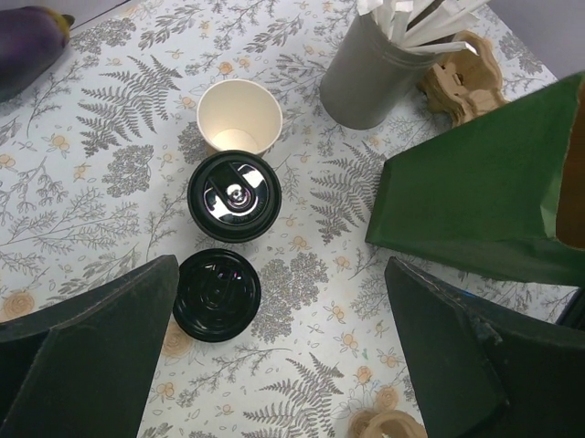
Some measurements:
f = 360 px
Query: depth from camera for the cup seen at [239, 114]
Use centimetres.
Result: 42 centimetres
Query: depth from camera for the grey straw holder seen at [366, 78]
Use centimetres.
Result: 40 centimetres
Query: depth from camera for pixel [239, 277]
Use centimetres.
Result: 37 centimetres
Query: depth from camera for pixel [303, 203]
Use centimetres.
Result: 46 centimetres
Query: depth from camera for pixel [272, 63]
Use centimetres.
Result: 49 centimetres
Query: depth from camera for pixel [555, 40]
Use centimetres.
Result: 60 centimetres
